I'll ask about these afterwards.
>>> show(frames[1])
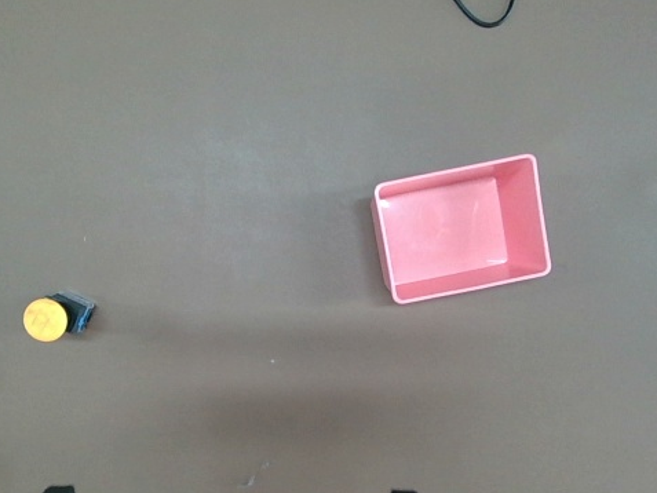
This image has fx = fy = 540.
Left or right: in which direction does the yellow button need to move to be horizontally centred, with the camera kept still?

Right.

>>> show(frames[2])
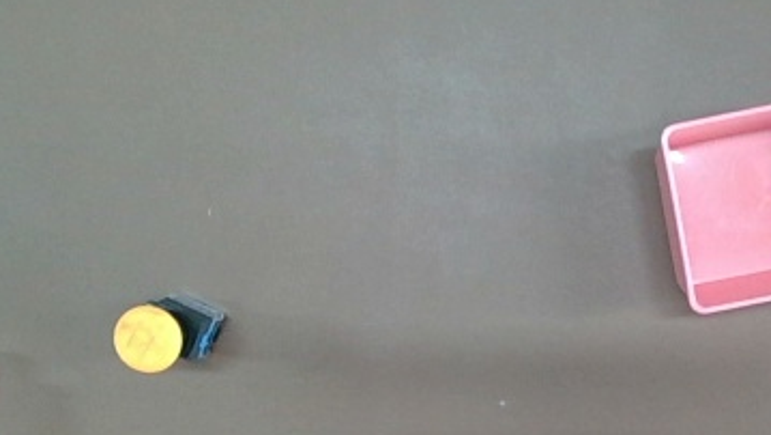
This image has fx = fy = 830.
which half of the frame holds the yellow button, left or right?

Left.

